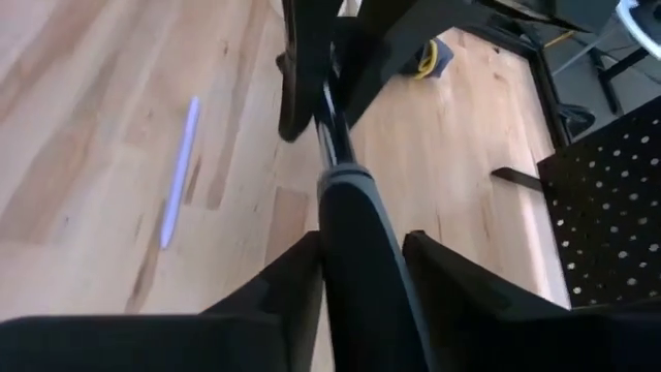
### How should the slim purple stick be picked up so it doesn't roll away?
Gently, gripped around its middle

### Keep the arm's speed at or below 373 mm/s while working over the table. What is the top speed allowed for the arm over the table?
373 mm/s

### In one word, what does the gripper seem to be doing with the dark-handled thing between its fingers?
Grasping

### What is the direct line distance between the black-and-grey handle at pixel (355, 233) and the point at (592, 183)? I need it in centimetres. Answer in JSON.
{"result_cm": 39}

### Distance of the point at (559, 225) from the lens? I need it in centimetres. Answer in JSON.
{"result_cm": 39}

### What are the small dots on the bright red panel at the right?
The panel is black; the dots look like holes

